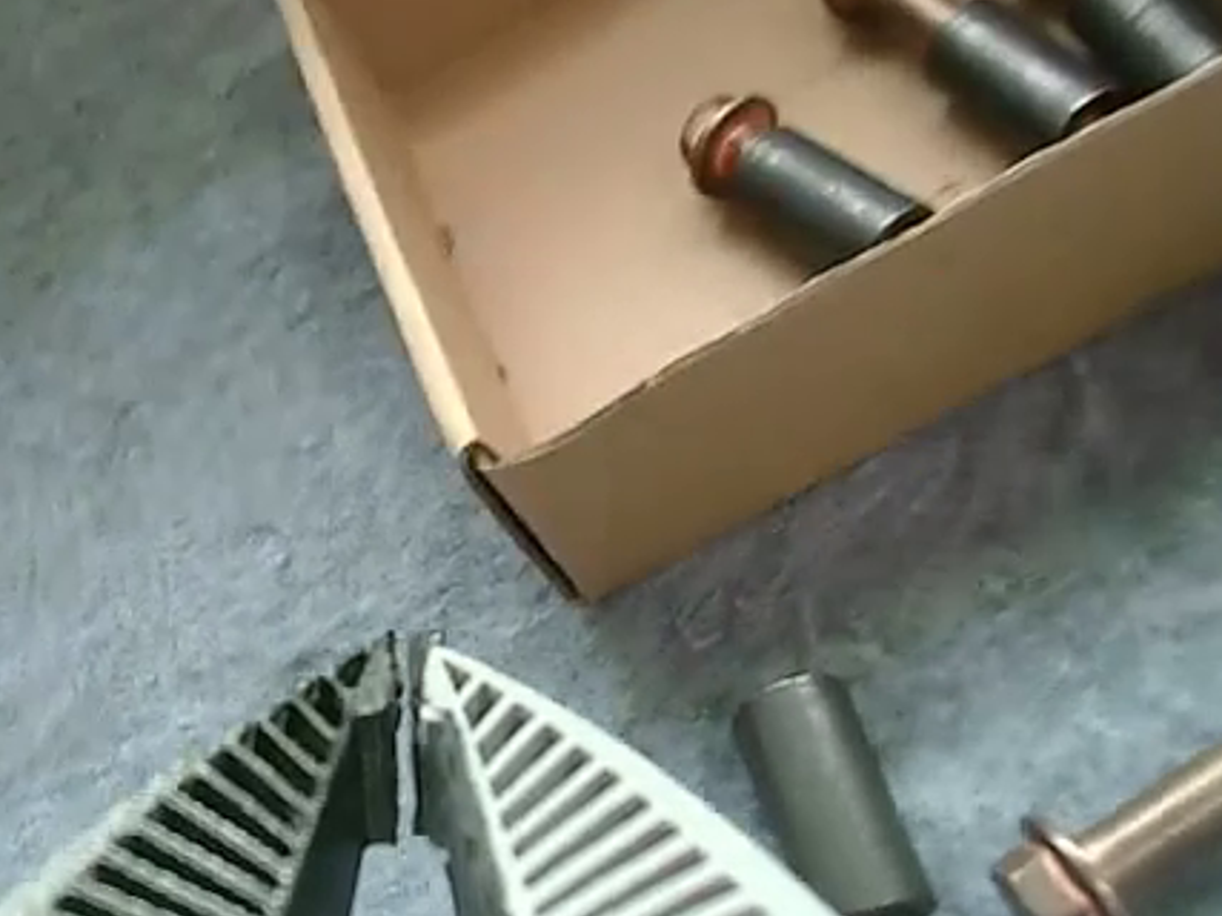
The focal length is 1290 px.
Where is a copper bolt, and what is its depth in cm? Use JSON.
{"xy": [1203, 802], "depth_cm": 16.5}
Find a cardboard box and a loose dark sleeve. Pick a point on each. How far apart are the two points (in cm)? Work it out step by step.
Cardboard box: pixel (819, 399), depth ~ 19.9 cm
Loose dark sleeve: pixel (837, 802), depth ~ 17.8 cm
Difference in the image plane ~ 5.7 cm
Depth difference = 19.9 - 17.8 = 2.1 cm
Distance = sqrt(difference in the image plane**2 + depth difference**2) = sqrt(5.7**2 + 2.1**2) = 6.1 cm
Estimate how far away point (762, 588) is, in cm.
21.4
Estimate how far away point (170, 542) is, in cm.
27.9
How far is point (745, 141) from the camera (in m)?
0.24
